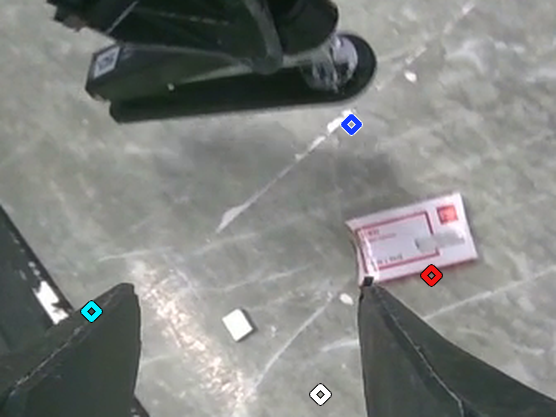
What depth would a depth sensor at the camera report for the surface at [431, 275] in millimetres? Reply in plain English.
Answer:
The camera is 370 mm from the surface at [431, 275].
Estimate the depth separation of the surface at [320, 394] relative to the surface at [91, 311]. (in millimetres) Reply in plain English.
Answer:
Depth difference is 244 mm.
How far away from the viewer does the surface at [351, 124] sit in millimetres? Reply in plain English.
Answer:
Looks like 403 mm.
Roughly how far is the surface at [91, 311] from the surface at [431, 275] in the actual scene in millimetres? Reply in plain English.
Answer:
Somewhere around 278 mm.
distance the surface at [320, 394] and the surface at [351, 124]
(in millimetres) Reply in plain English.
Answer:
Estimated: 162 mm.
